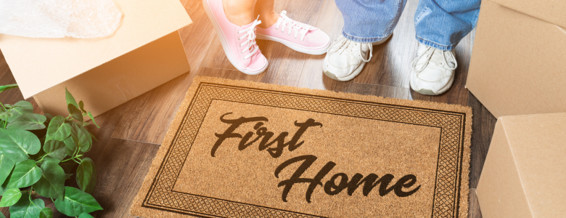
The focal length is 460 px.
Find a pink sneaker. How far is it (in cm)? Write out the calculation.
Position in the image: (296, 35)
Endpoints: (258, 27), (329, 45)
Size in the image = sqrt((329 - 258)**2 + (45 - 27)**2) = 73 px
Actual size ~ 21.8 cm
Depth = focal length * actual size / size in the image = 460 * 21.8 / 73 = 137.4 cm
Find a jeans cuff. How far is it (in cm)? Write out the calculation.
Position in the image: (362, 38)
Endpoints: (342, 35), (387, 37)
Size in the image = sqrt((387 - 342)**2 + (37 - 35)**2) = 45 px
Actual size ~ 12.2 cm
Depth = focal length * actual size / size in the image = 460 * 12.2 / 45 = 124.7 cm
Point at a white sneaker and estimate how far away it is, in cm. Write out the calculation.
Position in the image: (347, 58)
Endpoints: (323, 71), (391, 35)
Size in the image = sqrt((391 - 323)**2 + (71 - 35)**2) = 77 px
Actual size ~ 21.3 cm
Depth = focal length * actual size / size in the image = 460 * 21.3 / 77 = 127.2 cm
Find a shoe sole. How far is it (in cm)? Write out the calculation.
Position in the image: (296, 46)
Endpoints: (255, 36), (326, 51)
Size in the image = sqrt((326 - 255)**2 + (51 - 36)**2) = 73 px
Actual size ~ 21.3 cm
Depth = focal length * actual size / size in the image = 460 * 21.3 / 73 = 134.2 cm
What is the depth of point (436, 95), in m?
1.208
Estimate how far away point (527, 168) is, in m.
0.812
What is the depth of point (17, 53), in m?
0.985
